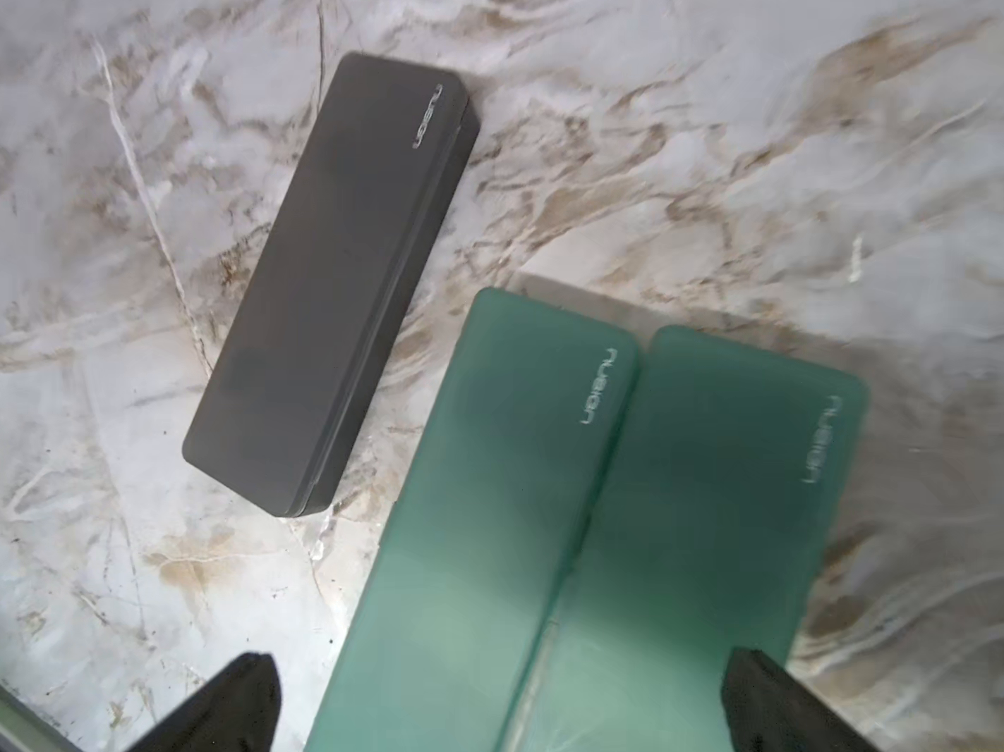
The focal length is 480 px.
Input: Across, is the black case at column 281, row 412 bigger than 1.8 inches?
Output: Yep.
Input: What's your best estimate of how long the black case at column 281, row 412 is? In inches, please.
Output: 7.8
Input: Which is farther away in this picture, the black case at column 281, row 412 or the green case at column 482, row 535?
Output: black case
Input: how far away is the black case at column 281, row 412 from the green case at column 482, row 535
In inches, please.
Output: 4.2
